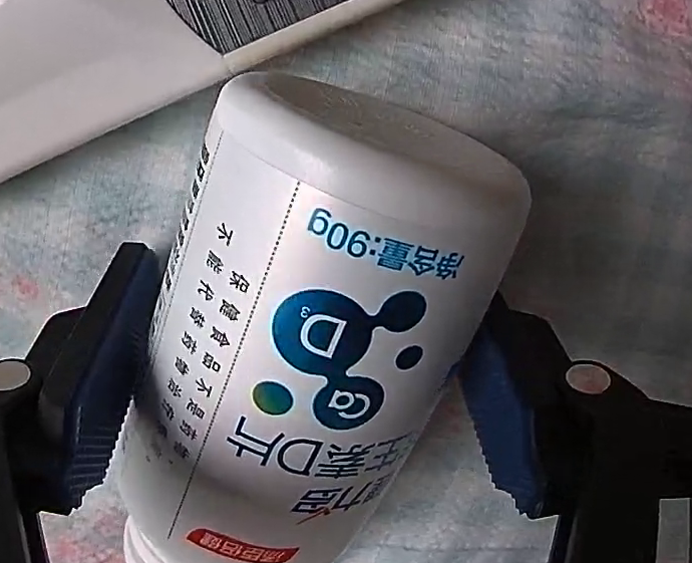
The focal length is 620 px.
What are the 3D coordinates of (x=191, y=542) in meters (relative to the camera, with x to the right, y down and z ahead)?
(-0.023, 0.043, 0.091)

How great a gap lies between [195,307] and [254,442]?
0.020 m

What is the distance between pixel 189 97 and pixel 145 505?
0.224 feet

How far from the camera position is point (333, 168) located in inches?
2.67

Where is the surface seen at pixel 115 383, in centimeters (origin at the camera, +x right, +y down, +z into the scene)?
(-3.4, 1.7, 8.9)

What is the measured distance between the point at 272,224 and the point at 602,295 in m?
0.081

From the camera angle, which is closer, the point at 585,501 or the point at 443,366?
the point at 585,501

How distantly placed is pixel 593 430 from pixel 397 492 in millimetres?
63

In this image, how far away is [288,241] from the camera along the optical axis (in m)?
0.071

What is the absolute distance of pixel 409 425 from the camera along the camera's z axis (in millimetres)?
89

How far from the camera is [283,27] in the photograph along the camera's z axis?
84mm

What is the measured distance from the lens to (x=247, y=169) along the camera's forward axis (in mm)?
73

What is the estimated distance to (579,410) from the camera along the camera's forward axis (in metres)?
0.079

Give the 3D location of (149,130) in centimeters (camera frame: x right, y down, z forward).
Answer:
(-3.3, -2.4, 9.7)

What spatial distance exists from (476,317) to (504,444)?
0.062 feet

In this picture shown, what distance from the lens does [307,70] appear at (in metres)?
0.097

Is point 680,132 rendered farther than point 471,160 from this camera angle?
Yes

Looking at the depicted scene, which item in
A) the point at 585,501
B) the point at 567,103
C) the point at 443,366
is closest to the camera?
the point at 585,501

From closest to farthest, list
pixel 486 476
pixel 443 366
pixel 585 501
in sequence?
pixel 585 501 → pixel 443 366 → pixel 486 476

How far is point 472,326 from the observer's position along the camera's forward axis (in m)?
0.088

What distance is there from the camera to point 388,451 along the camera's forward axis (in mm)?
89

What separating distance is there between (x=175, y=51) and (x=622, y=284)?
9.9 cm

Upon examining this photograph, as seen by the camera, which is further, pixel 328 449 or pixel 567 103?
pixel 567 103
